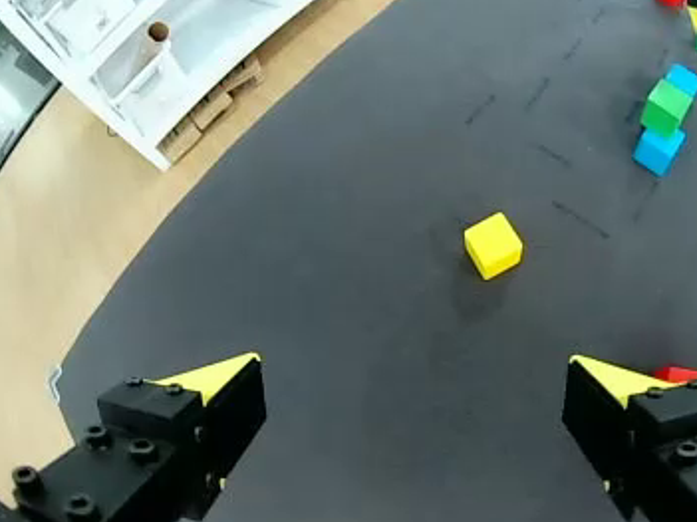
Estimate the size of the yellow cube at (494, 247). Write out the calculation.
Physical size ~ 3.7 cm
Edges: (480, 221), (506, 268)
Size in the image = sqrt((506 - 480)**2 + (268 - 221)**2) = 54 px
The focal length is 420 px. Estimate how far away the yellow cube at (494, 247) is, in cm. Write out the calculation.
Depth = focal length * physical size / size in the image = 420 * 3.7 / 54 = 28.8 cm
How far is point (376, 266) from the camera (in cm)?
31.7
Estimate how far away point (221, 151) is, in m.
1.425
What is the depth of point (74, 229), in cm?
144.7
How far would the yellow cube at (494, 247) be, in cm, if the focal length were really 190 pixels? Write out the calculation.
Depth = focal length * physical size / size in the image = 190 * 3.7 / 54 = 13.0 cm
